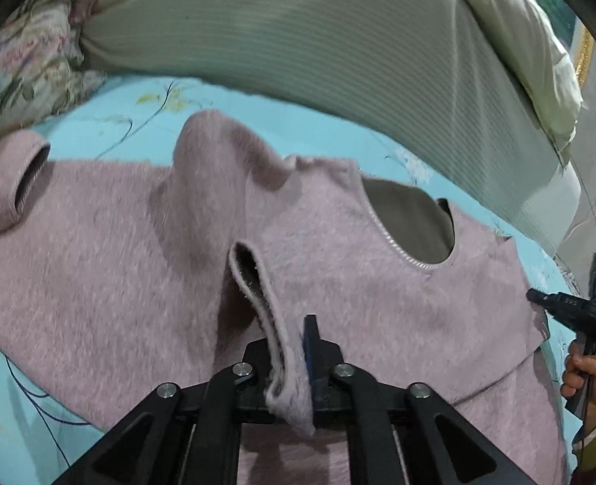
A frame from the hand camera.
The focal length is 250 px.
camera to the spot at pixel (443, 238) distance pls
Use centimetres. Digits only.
26
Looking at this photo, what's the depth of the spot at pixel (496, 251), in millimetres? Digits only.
319
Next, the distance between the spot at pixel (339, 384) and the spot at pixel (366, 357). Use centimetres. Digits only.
8
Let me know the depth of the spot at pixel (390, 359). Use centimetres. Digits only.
15
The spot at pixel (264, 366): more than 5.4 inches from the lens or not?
no
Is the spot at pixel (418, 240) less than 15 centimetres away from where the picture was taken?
no
